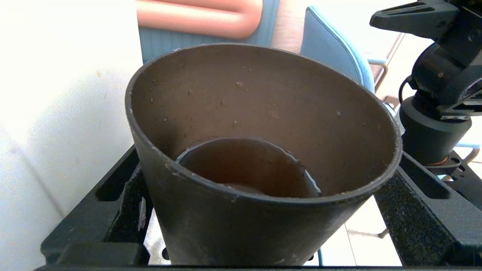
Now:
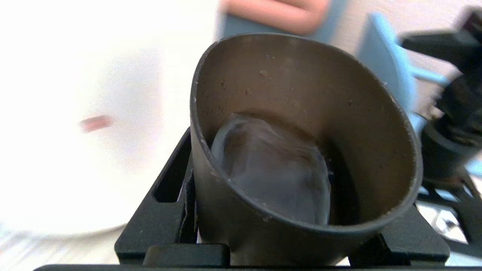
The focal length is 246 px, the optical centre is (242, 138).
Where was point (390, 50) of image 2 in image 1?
[340, 38]
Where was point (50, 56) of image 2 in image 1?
out of view
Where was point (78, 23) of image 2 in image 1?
out of view
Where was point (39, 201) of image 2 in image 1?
out of view
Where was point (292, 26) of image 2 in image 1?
[233, 32]
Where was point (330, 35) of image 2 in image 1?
[270, 35]
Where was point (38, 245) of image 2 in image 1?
out of view
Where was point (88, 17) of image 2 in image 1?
out of view
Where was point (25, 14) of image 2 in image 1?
out of view
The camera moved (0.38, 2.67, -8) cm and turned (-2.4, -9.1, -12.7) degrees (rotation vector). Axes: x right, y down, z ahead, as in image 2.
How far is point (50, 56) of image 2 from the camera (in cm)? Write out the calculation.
Match in image 1: out of view, so can't triangulate
Estimated depth ~ 9.9 cm
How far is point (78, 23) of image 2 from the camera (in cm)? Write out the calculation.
Match in image 1: out of view, so can't triangulate
Estimated depth ~ 9.6 cm
